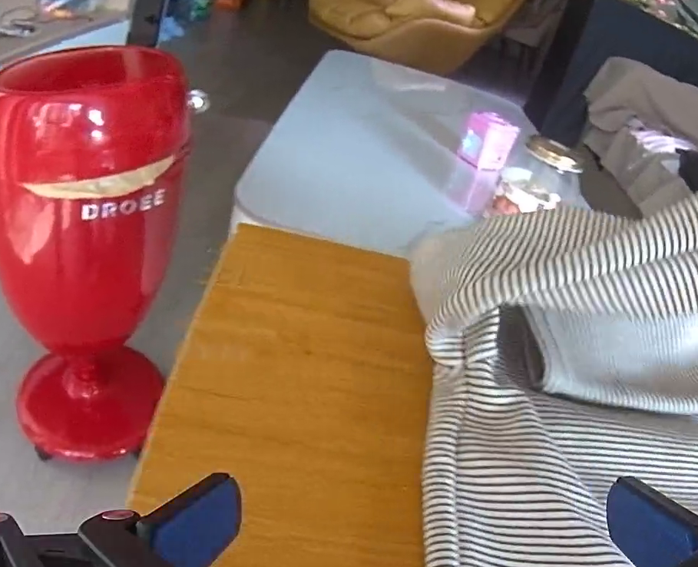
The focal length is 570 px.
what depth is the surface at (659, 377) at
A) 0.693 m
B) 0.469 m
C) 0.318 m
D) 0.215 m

C

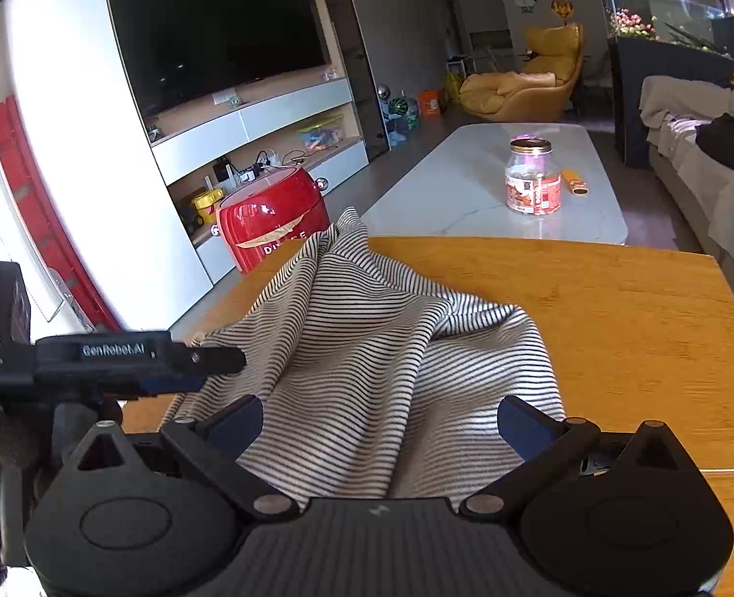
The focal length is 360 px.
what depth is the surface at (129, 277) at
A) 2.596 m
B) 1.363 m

B

